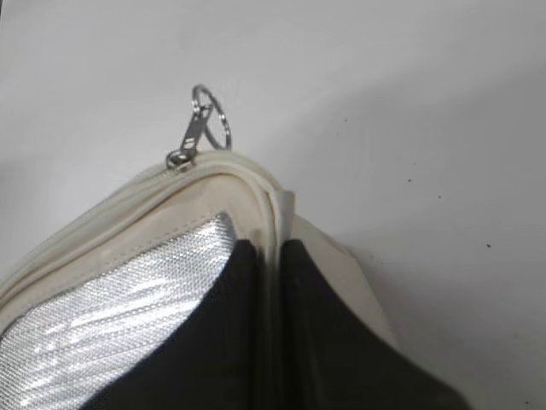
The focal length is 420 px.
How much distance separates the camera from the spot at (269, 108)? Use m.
0.322 m
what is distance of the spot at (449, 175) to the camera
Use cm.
24.8 cm
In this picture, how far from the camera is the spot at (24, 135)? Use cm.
43.2 cm
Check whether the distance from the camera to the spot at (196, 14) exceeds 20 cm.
yes
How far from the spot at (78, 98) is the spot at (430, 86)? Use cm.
33.0 cm
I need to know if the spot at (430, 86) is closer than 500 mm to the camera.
yes
